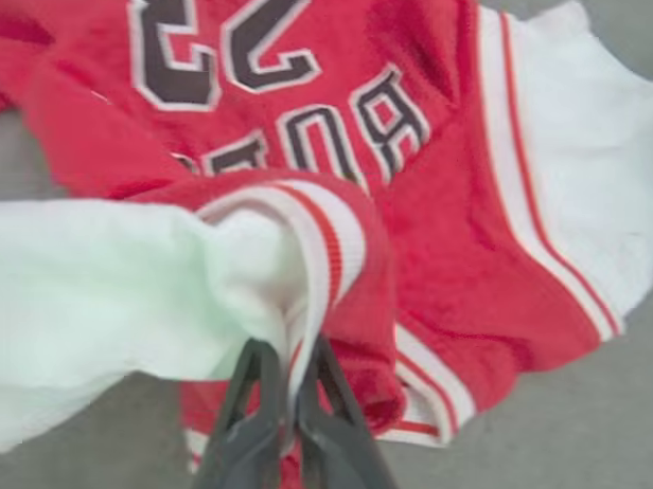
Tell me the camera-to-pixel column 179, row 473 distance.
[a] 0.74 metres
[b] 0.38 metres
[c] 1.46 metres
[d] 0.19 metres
[d]
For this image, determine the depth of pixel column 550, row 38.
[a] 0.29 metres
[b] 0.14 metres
[a]
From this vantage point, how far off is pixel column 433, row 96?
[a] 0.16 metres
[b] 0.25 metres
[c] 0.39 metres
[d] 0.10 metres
[b]
